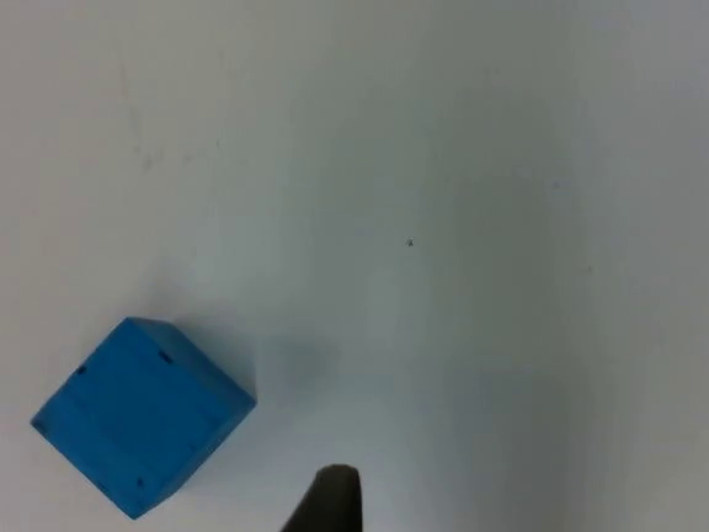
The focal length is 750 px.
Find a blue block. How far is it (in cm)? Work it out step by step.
Pixel: (145, 409)
Opposite edges: (84, 476), (198, 351)
Size in the image = √((198 − 84)² + (476 − 351)²) = 169 px
Physical size ≈ 6.0 cm
Distance = focal length × physical size ÷ size in the image = 750 × 6.0 ÷ 169 = 26.6 cm
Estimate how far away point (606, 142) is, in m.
0.308
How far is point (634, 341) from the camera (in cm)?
30.2
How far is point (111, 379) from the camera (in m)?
0.258
